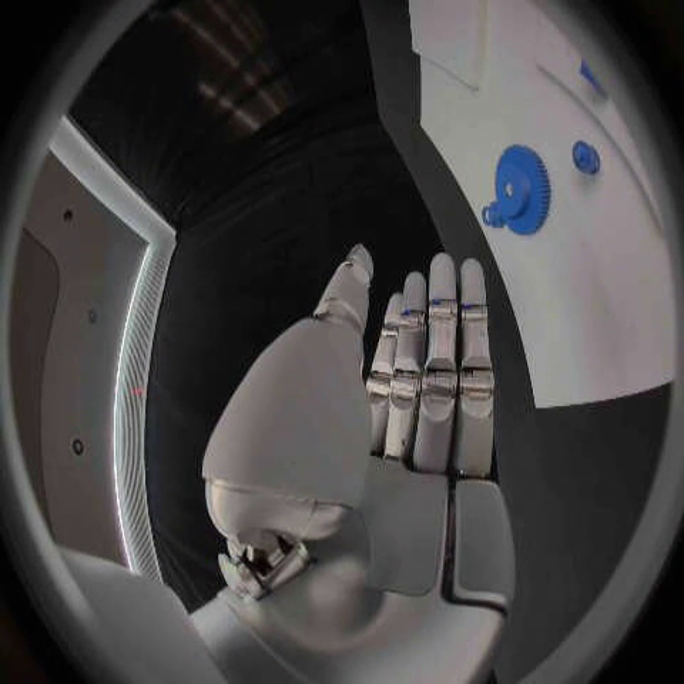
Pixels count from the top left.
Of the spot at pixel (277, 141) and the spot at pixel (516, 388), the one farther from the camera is the spot at pixel (277, 141).
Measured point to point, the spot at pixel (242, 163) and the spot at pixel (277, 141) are 269mm apart.
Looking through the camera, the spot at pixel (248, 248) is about 959mm away.
